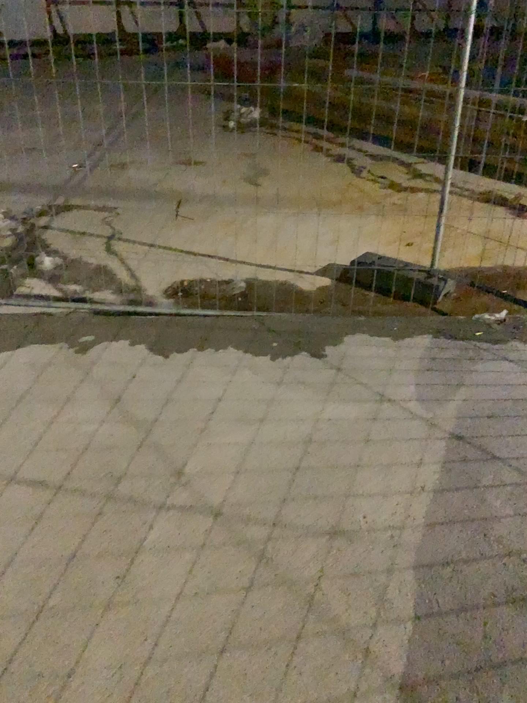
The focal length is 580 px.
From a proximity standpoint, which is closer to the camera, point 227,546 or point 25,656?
point 25,656

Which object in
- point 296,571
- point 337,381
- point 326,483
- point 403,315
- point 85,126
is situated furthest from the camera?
point 403,315

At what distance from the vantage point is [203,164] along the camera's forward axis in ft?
9.49

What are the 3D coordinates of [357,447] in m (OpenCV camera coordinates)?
(0.35, 0.39, 2.19)

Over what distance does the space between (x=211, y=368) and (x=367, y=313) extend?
1006 millimetres

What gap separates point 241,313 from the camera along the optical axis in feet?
10.6

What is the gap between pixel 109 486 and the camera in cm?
204

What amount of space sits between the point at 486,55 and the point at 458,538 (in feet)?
7.11

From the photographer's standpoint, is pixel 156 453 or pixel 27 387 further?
pixel 27 387

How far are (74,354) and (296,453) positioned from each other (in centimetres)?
133

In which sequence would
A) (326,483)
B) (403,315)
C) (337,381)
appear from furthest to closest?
1. (403,315)
2. (337,381)
3. (326,483)

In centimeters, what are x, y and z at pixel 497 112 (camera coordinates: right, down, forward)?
(121, -119, 300)

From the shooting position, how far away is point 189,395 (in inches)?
99.4

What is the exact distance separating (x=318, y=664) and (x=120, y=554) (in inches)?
26.6

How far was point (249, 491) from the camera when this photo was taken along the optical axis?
2002mm

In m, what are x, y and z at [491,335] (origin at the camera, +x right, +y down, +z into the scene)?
(1.15, -0.04, 2.94)

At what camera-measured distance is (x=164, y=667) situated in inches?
57.4

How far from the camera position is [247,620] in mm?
1561

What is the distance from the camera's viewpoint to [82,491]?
2021 mm

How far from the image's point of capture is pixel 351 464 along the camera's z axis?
211 cm

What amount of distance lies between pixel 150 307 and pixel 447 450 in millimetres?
1857

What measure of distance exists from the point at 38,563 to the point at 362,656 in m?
0.98
